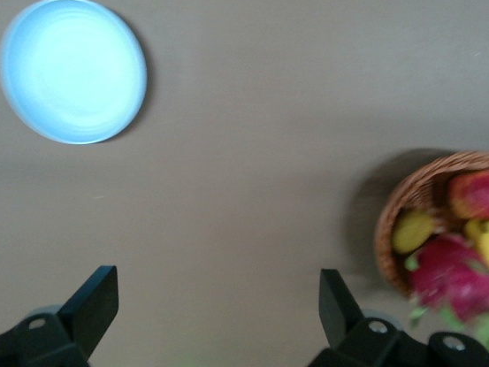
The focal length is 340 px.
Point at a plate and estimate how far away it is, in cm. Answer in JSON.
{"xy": [73, 72], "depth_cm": 48.8}
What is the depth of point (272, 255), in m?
0.556
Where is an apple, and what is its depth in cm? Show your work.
Pixel: (482, 194)
Edges: (478, 172), (484, 218)
Apparent size = √((484 − 478)² + (218 − 172)²) = 46 px
Physical size ≈ 6.2 cm
Depth = focal length × physical size ÷ apparent size = 340 × 6.2 ÷ 46 = 45.8 cm
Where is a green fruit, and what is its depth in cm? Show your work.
Pixel: (413, 229)
Edges: (394, 250), (425, 213)
Apparent size = √((425 − 394)² + (250 − 213)²) = 48 px
Physical size ≈ 6.8 cm
Depth = focal length × physical size ÷ apparent size = 340 × 6.8 ÷ 48 = 48.2 cm
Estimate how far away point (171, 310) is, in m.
0.582
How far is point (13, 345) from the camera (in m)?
0.097
